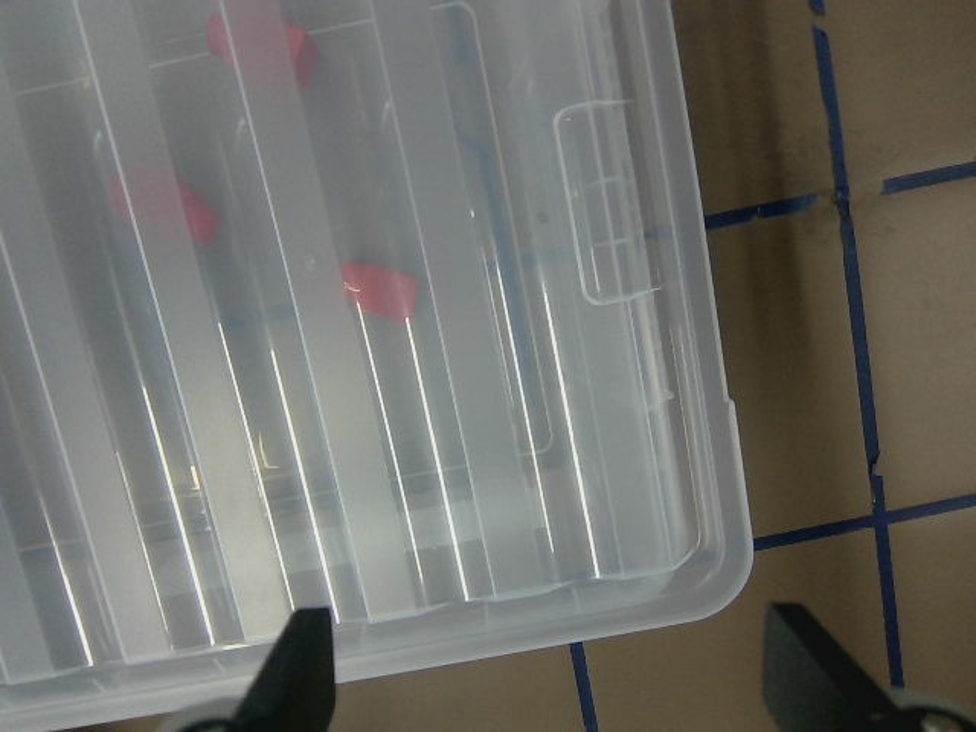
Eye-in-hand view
(1) Are the gripper and the red block at (385, 293) aligned to within 5 cm?
Solution: Nope.
